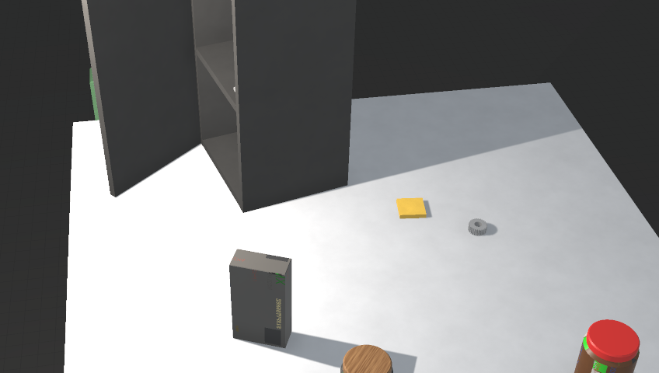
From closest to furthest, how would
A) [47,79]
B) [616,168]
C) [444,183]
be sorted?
[444,183] < [616,168] < [47,79]

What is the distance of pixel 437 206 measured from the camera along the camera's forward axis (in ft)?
5.96

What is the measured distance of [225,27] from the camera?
5.946 feet

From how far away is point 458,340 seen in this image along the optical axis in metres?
1.54

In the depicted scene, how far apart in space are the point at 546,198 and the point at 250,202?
570 millimetres

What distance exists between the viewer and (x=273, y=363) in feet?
4.91

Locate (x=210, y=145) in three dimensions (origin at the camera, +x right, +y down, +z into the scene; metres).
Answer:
(-0.241, -0.082, 1.927)

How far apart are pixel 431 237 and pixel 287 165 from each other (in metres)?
0.29

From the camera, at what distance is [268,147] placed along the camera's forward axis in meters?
1.72

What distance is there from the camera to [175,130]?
1.87m

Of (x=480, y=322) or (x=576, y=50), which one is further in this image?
(x=576, y=50)

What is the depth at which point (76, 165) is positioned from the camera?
1888 millimetres

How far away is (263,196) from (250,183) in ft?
0.15

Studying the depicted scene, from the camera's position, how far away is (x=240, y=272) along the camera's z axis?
1.44m

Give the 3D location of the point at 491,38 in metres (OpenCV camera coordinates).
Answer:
(0.697, -0.637, 4.105)

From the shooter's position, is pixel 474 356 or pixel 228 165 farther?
pixel 228 165

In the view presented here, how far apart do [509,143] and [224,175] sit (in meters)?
0.60
